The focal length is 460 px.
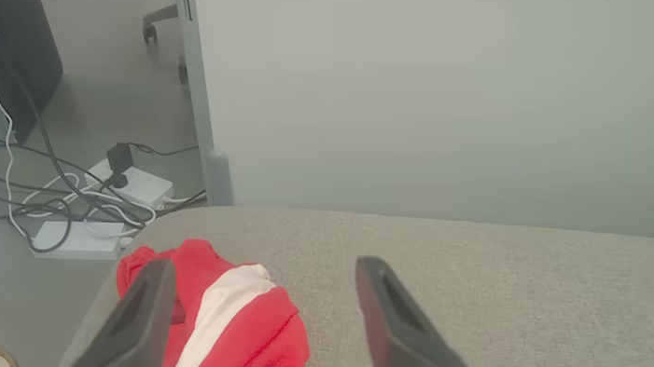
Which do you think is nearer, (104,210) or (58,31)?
(104,210)

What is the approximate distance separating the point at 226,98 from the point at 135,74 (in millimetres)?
1186

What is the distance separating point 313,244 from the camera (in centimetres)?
48.2

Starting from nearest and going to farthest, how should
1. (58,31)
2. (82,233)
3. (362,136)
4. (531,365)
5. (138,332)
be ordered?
(138,332), (531,365), (362,136), (82,233), (58,31)

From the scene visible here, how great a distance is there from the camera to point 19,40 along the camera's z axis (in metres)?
1.34

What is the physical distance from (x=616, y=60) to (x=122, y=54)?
1.79 meters

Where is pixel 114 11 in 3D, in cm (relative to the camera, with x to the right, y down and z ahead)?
(-108.3, -88.1, 233.9)

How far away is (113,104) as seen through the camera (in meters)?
1.57

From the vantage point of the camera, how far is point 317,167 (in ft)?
2.73

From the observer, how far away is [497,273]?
0.45 meters

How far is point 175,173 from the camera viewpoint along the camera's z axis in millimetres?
1233

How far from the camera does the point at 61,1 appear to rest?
2.49m

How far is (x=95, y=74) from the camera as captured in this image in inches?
69.52

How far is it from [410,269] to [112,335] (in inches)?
15.68

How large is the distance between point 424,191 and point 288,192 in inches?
9.65

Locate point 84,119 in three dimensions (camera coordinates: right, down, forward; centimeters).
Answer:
(-81.2, -21.8, 149.4)

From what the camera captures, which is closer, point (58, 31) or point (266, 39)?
point (266, 39)

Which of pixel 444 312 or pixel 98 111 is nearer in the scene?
pixel 444 312

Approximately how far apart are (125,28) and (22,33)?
0.81 meters

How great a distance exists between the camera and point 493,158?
78.7cm

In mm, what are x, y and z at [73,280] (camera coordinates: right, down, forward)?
(-532, 203, 896)

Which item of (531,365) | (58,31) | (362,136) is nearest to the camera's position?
(531,365)

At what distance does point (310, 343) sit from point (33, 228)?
3.032ft
